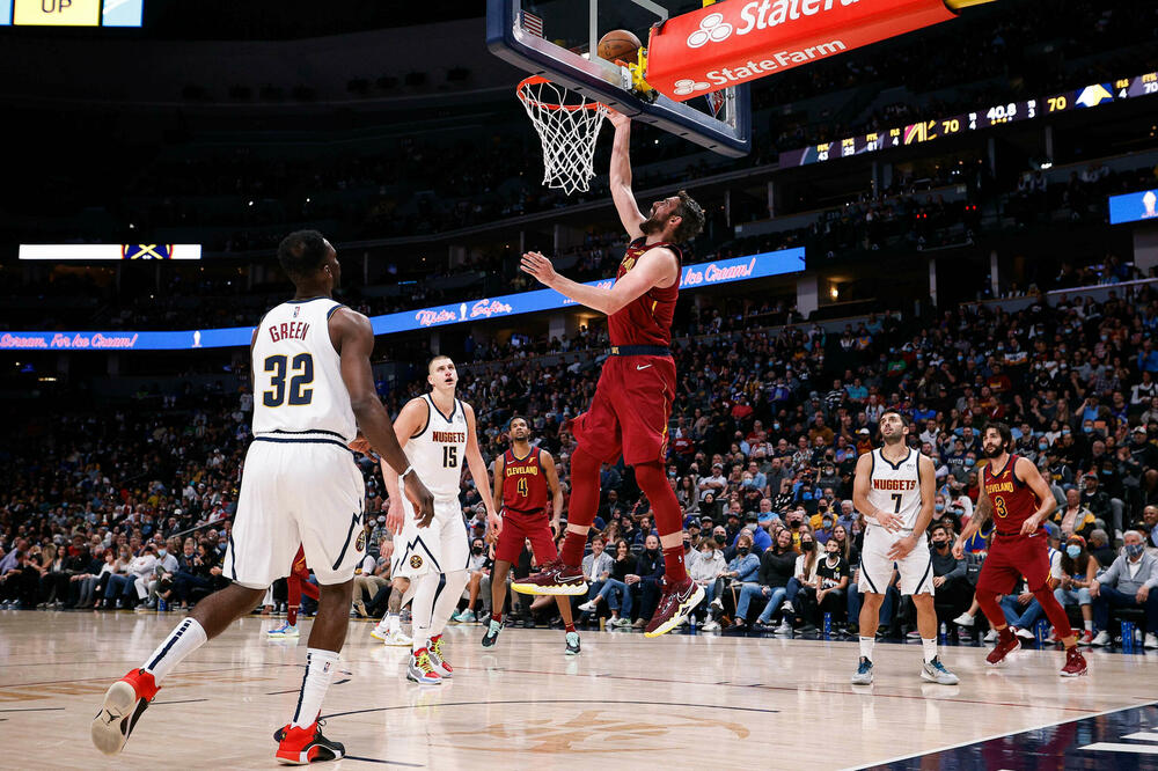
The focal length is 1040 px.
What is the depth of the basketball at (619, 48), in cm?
776.6
